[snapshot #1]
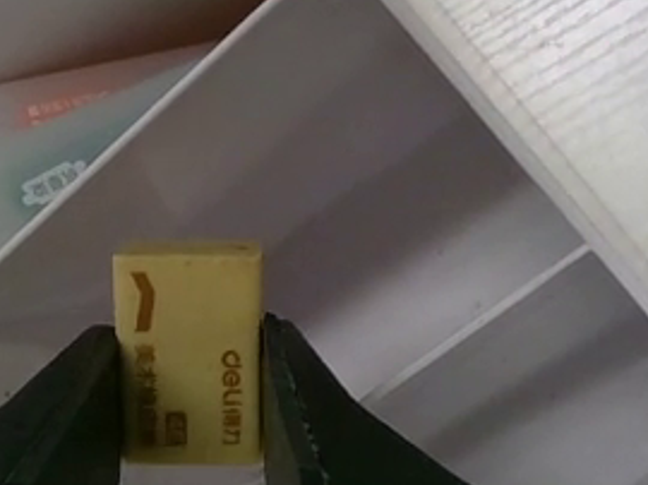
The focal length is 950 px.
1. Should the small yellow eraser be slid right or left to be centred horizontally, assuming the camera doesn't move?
right
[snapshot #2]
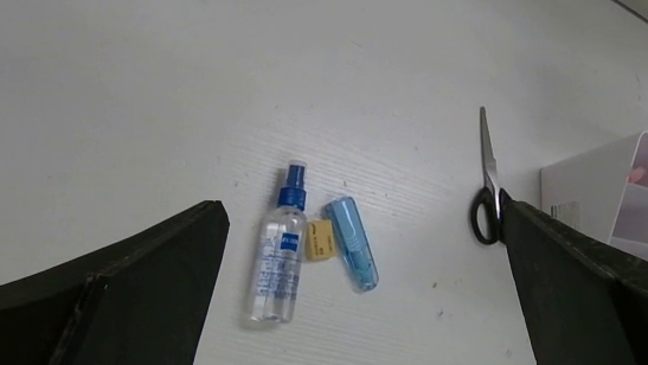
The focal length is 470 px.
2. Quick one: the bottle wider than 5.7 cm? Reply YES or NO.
NO
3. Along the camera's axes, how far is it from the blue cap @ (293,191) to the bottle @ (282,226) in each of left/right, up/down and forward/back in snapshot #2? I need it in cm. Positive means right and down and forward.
(-0.6, 2.7, -1.4)
